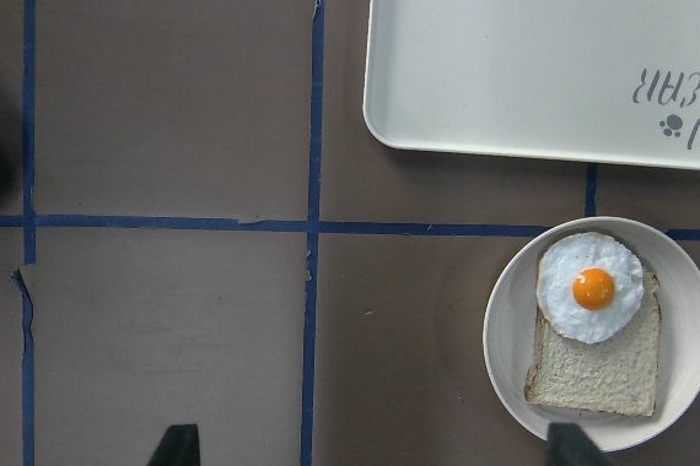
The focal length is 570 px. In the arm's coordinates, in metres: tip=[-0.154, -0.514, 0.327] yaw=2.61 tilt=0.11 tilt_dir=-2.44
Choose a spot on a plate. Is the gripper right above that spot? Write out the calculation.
Plate: pixel (684, 297)
Where the gripper would land: (327, 299)
Offset right in the picture ≈ 0.299 m
Offset up in the picture ≈ -0.003 m
Picture right, in the arm's axes = (cos(yaw), sin(yaw)) = (cos(2.61), sin(2.61)) = (-0.862, 0.507)
Picture up, in the arm's axes = (-sin(yaw), cos(yaw)) = (-0.507, -0.862)
Move = offset right × picture right + offset up × picture up = 0.299 × (-0.862, 0.507) + (-0.003) × (-0.507, -0.862) = (-0.256, 0.154) m
New position = tip + move = (-0.154, -0.514) + (-0.256, 0.154) = (-0.410, -0.360) m
Distance to move = √((-0.256)² + 0.154²) = 0.299 m
Lined up (within 0.02 m)? 0.299 ≥ 0.02, so no
